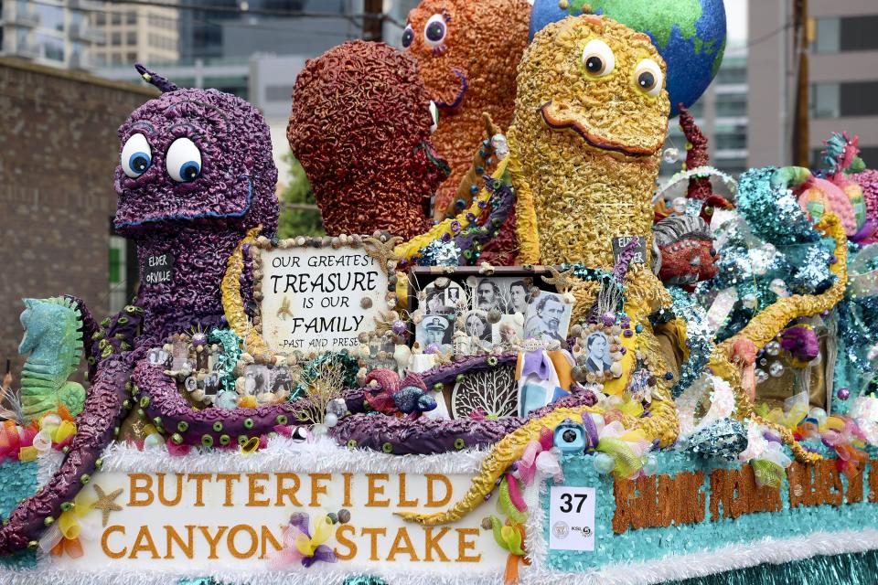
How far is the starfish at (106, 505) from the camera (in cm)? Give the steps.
Edge pixels: (103, 489), (103, 526)
Physical size ≈ 21.0 cm
Apparent size = 526 - 489 = 37 px
Focal length ≈ 1560 px
Distance = focal length × physical size / apparent size = 1560 × 21.0 / 37 = 885.4 cm
